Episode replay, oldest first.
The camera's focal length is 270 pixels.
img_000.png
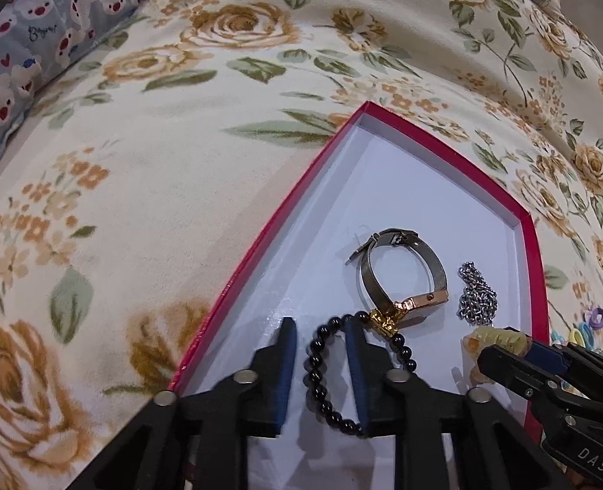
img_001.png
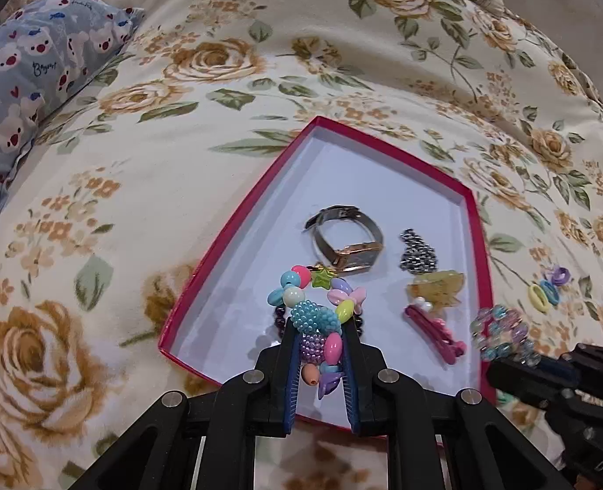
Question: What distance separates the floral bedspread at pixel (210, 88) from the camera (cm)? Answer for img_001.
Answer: 38.1 centimetres

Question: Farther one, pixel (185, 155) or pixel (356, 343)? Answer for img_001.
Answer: pixel (185, 155)

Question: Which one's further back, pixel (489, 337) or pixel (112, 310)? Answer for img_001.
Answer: pixel (112, 310)

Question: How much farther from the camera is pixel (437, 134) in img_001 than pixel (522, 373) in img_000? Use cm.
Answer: 32.1 centimetres

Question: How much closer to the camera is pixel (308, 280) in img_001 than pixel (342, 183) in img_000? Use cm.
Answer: 5.6 centimetres

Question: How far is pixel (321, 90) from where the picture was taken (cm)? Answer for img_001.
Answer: 42.8 centimetres

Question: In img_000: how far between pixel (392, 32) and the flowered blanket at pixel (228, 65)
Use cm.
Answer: 28.3 centimetres

